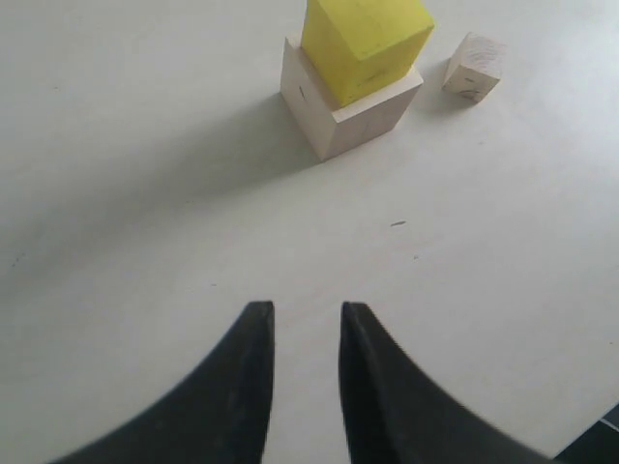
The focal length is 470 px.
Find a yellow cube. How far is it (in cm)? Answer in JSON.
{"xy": [362, 43], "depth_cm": 29.7}
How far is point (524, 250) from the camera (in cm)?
41.8
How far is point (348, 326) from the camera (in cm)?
10.7
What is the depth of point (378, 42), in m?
0.298
